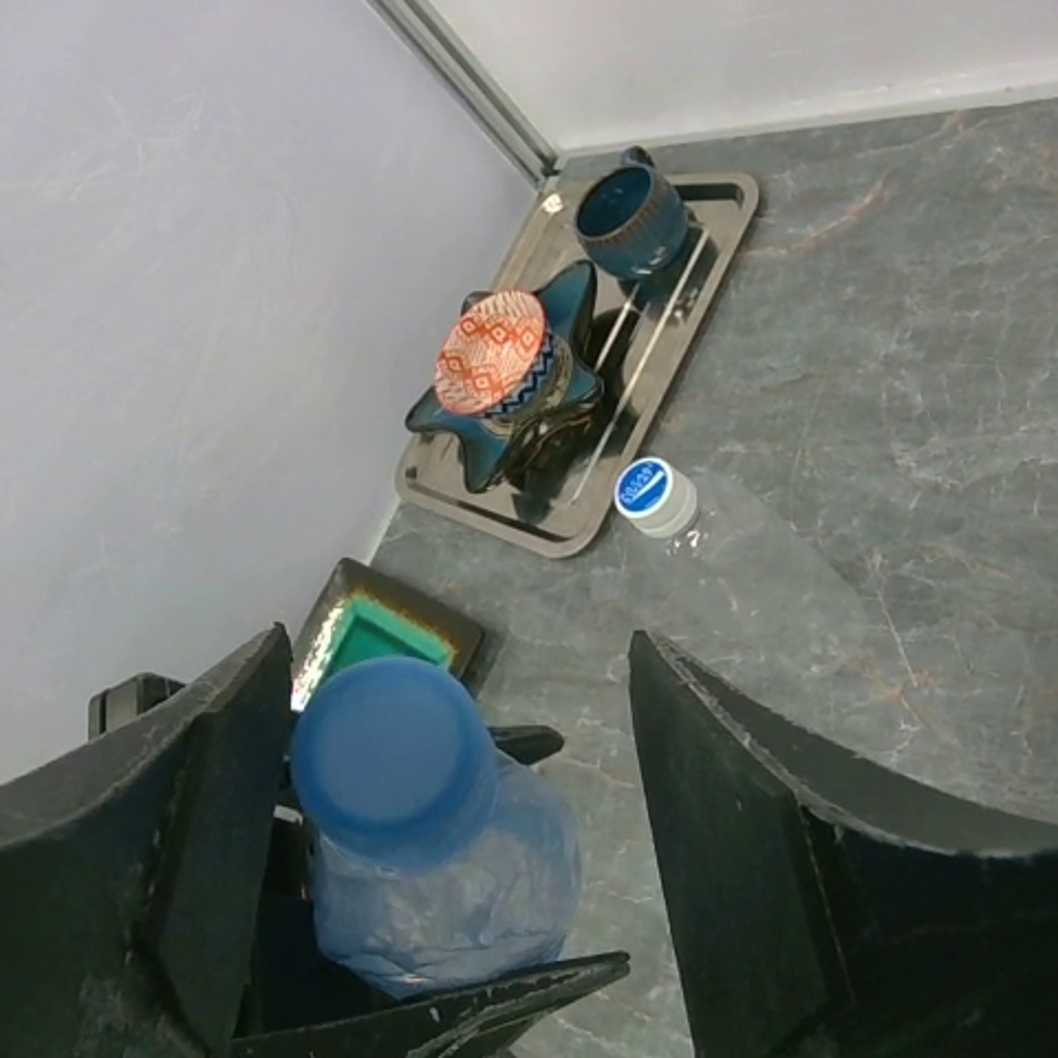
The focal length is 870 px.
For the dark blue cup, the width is 3.7 inches.
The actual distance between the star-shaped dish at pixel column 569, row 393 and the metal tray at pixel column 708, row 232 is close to 7.0 inches.
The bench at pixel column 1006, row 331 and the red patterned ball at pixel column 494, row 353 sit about 14.6 inches from each other.
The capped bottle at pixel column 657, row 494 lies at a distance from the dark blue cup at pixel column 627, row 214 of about 16.7 inches.
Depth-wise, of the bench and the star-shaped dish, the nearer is the bench.
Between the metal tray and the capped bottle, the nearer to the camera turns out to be the capped bottle.
